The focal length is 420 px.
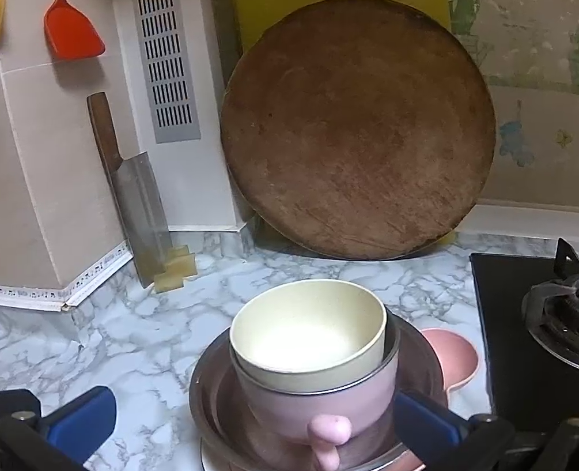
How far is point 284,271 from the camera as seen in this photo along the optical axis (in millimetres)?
637

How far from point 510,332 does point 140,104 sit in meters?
0.61

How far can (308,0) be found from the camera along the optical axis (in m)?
0.59

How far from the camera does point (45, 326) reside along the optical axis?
0.51m

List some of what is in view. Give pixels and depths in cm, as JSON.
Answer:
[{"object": "pink handled bowl", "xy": [316, 404], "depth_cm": 24.9}, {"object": "small pink dish", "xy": [455, 354], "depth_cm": 37.0}, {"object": "cream bowl", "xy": [308, 330], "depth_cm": 34.2}, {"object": "steel bowl", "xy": [207, 399], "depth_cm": 30.4}]

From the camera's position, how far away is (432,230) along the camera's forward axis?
601 millimetres

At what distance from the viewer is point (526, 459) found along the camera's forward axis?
0.239 ft

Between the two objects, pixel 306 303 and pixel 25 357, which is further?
pixel 25 357

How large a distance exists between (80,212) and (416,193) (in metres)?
0.46

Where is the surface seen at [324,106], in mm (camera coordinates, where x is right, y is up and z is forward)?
(48, 172, 557)

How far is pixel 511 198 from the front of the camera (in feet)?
2.19

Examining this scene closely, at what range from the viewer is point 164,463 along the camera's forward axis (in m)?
0.32

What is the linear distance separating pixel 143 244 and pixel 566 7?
783 mm

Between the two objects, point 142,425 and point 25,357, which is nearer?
point 142,425

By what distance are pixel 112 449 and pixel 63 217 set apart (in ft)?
0.99

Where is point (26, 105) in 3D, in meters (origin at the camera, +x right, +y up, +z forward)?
(-0.305, 0.165, 0.424)

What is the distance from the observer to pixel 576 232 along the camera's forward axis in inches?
25.22
